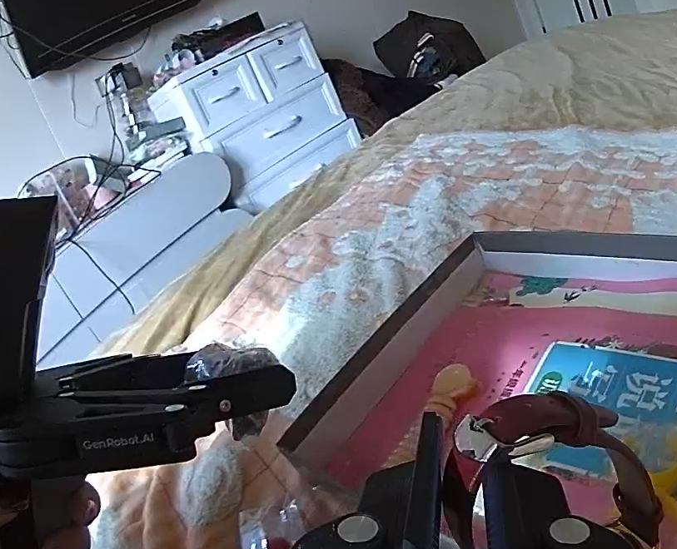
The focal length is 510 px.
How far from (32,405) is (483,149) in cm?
62.8

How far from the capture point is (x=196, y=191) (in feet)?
4.72

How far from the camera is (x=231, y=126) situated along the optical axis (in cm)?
155.5

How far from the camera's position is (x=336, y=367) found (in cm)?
39.3

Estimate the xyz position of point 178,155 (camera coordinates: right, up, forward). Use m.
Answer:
(-0.512, 0.369, 1.521)

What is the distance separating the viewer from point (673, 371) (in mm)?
228

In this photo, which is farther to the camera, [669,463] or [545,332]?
[545,332]

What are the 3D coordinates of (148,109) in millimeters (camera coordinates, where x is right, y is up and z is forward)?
(-666, 552, 1594)

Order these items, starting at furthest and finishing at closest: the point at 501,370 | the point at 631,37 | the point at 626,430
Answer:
the point at 631,37 → the point at 501,370 → the point at 626,430

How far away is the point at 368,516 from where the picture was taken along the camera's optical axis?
79 millimetres

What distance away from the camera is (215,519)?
299 millimetres

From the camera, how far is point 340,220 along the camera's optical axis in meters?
0.65

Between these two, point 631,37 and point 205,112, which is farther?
point 205,112

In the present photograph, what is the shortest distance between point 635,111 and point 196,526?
0.68 meters

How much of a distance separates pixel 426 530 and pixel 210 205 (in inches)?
57.68

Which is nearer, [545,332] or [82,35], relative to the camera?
[545,332]

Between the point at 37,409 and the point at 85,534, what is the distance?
2.74 inches

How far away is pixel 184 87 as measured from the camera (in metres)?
1.44

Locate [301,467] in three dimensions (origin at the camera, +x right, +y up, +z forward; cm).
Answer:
(-2.4, -10.6, 27.3)

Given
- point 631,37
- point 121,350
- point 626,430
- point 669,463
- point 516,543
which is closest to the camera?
point 516,543

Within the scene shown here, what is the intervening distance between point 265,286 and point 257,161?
1106mm

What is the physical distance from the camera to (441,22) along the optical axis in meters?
2.22
